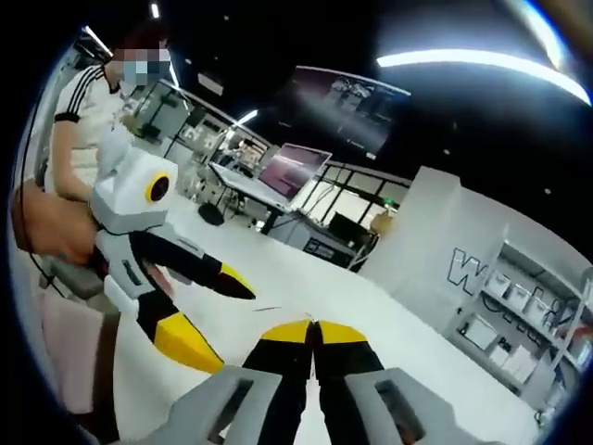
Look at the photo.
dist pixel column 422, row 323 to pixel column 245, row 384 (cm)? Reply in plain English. In the real scene, pixel column 422, row 323 and pixel column 245, row 384 are separated by 109.7 centimeters, point to point.
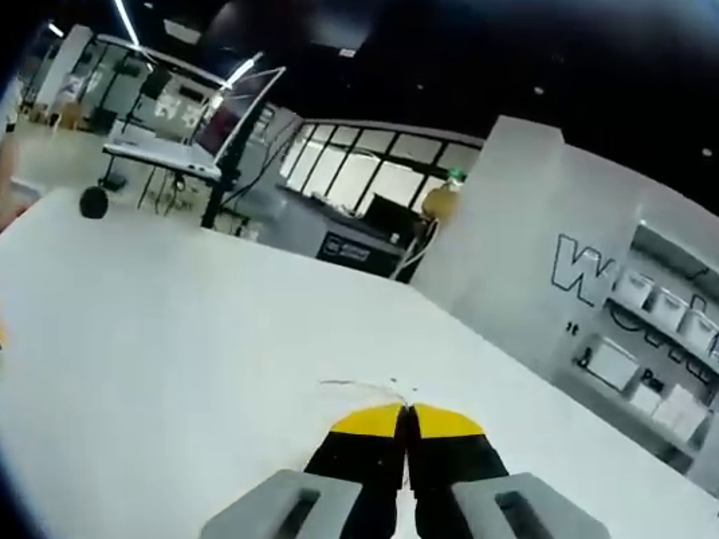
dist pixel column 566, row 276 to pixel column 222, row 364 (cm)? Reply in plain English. In the real scene, pixel column 566, row 276 and pixel column 222, row 364 are separated by 259.0 centimeters, point to point.
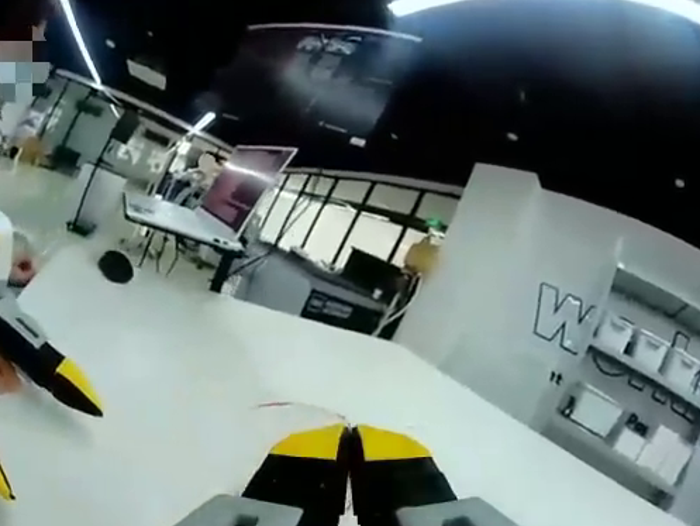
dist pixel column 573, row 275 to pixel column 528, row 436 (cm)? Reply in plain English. In the real scene, pixel column 573, row 275 and pixel column 528, row 436 are separated by 211.3 centimeters, point to point.
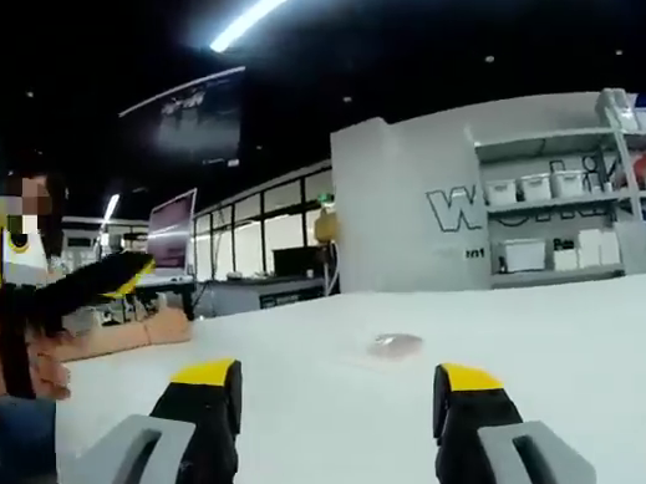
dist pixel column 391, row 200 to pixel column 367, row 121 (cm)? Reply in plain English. In the real scene, pixel column 391, row 200 and pixel column 367, row 121 are separated by 109.6 centimeters, point to point.
